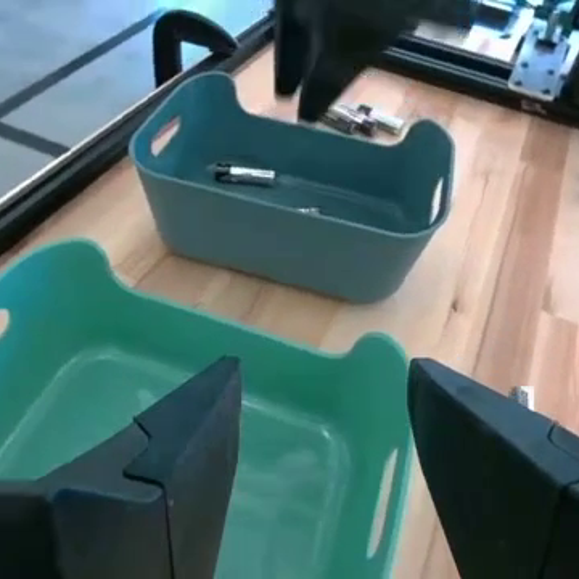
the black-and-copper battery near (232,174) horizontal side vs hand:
left
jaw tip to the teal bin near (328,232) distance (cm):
20.3
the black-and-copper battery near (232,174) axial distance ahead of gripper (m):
0.342
